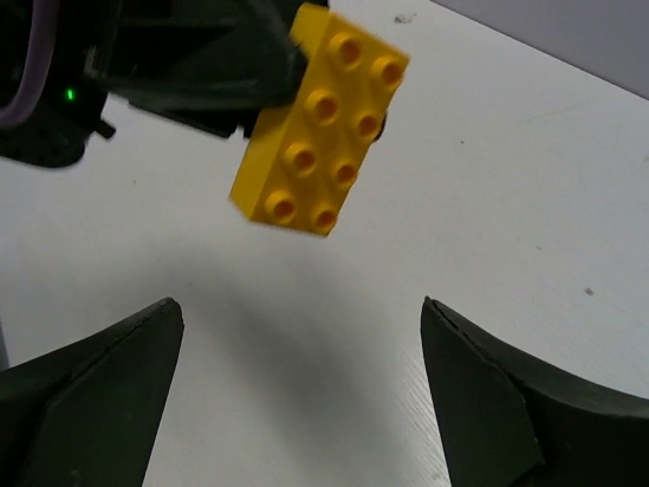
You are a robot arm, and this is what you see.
1. To pick up the yellow brick at (309, 145), how wide is it across in centimetres? Tell me briefly.
roughly 3.1 centimeters
2. How far is the yellow brick at (309, 145) from me, looking through this camera in centimetres? Tell me briefly.
13.6 centimeters.
3. Measure the yellow brick at (309, 145) for me, longest side. Report lengths in centimetres. Answer in a sentence.
It measures roughly 6.0 centimeters.
